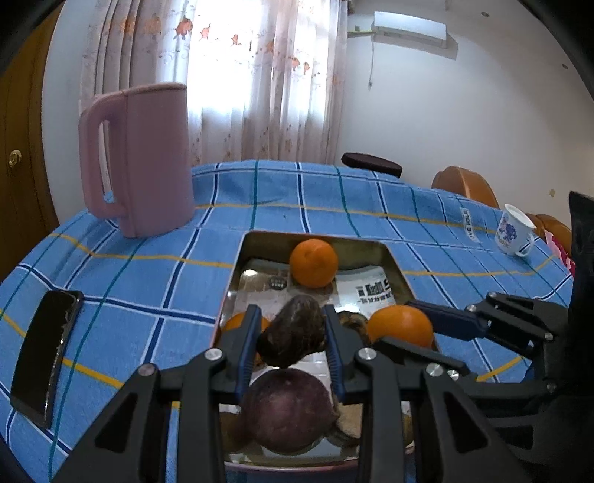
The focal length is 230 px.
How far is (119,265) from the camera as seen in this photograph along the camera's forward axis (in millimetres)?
218

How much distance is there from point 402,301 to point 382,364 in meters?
0.132

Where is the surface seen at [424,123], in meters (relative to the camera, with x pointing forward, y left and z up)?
(1.807, -1.425, 1.394)

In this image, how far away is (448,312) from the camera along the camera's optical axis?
0.109m

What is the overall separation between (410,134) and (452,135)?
0.497m

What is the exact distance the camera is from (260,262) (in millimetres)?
240

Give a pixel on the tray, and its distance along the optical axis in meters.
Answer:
[394, 268], 0.203 meters

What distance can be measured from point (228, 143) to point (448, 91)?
7.570 feet

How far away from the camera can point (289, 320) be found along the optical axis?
0.094 meters

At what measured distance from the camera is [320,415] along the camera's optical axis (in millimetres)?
90

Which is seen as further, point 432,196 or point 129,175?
point 432,196

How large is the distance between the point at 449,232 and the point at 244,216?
393 mm

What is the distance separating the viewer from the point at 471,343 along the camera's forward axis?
0.551 feet

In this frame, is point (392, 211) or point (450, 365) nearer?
point (450, 365)

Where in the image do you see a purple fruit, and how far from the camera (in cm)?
[287,408], 8.7 cm

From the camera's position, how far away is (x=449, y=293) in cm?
23.0

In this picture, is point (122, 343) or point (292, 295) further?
point (292, 295)

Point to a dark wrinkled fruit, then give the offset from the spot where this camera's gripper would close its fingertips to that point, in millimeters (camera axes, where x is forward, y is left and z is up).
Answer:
(293, 336), offset (-39, -1, 0)

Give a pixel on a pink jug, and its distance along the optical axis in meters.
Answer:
(145, 156), 0.227 meters

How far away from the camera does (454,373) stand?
0.071 m

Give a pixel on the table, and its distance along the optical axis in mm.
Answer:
(148, 266), 223 mm

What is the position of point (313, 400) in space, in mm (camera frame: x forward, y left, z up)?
(94, -11, -71)
